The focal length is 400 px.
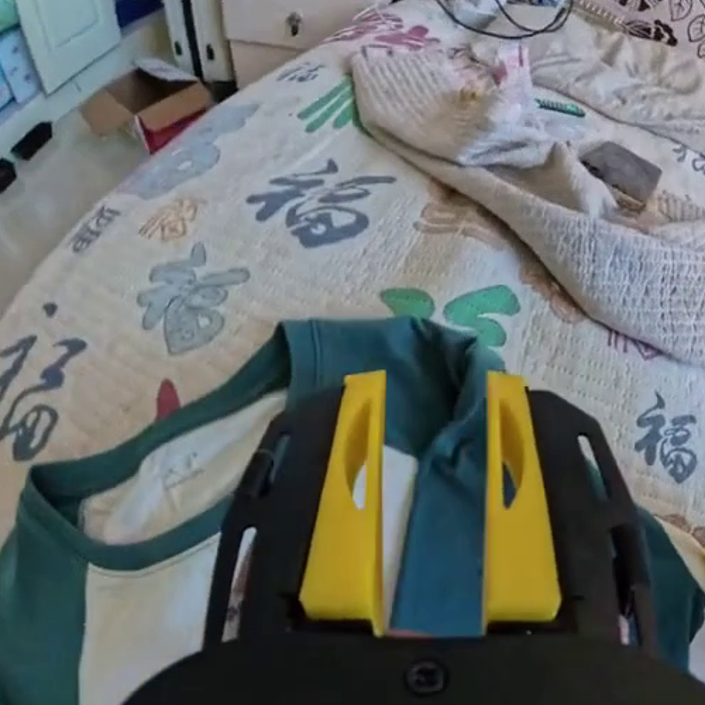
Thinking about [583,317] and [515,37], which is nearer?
[583,317]

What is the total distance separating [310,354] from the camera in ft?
0.804

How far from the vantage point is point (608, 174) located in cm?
36.1

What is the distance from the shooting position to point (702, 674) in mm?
136

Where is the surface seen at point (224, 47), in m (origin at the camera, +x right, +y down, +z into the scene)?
(-0.439, -0.925, 0.998)

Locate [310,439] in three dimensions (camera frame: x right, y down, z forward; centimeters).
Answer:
(-1.1, 2.1, 9.6)

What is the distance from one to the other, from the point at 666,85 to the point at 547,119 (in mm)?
309

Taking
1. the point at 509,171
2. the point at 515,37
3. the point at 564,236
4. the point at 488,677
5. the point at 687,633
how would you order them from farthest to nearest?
the point at 515,37 > the point at 509,171 > the point at 564,236 > the point at 687,633 > the point at 488,677

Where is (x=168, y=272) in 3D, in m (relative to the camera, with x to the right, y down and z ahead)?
(-0.149, -0.063, 0.302)

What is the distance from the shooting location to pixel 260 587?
0.065 metres

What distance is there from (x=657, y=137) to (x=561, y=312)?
0.446 metres

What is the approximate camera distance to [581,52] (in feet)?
1.533

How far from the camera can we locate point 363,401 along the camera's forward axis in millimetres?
106

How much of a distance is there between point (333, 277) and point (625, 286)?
223mm

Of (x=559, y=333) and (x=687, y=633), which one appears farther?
(x=559, y=333)

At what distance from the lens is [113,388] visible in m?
0.259

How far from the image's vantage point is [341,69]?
0.442 metres

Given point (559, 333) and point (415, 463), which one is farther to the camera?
point (559, 333)

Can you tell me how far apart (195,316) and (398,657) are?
0.273m

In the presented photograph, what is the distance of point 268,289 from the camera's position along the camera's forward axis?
0.289 meters

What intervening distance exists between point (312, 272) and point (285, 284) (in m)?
0.021

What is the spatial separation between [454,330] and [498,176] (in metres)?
0.142

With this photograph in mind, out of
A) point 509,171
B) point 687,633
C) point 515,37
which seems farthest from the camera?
point 515,37
